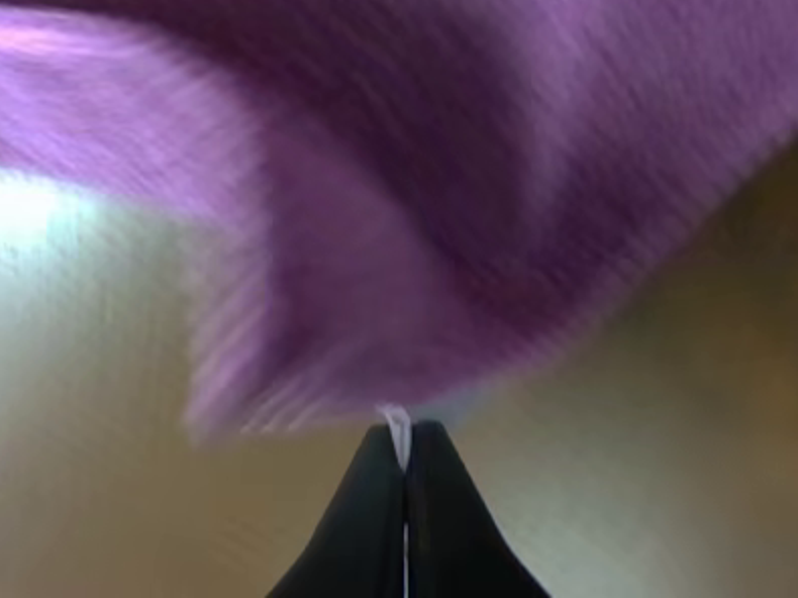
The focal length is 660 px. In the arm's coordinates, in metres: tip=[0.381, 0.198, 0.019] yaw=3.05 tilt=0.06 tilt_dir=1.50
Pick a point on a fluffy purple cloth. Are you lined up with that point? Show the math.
Fluffy purple cloth: pixel (449, 75)
Going straight down, the gripper lands at: (395, 362)
Offset right in the picture ≈ 0.007 m
Offset up in the picture ≈ 0.050 m
Picture right, in the arm's axes = (cos(yaw), sin(yaw)) = (cos(3.05), sin(3.05)) = (-0.996, 0.091)
Picture up, in the arm's axes = (-sin(yaw), cos(yaw)) = (-0.091, -0.996)
Move = offset right × picture right + offset up × picture up = 0.007 × (-0.996, 0.091) + 0.050 × (-0.091, -0.996) = (-0.012, -0.049) m
Goal = tip + move = (0.381, 0.198) + (-0.012, -0.049) = (0.369, 0.149) m
Distance to move = √((-0.012)² + (-0.049)²) = 0.050 m
Lined up (within 0.02 m)? 0.050 ≥ 0.02, so no
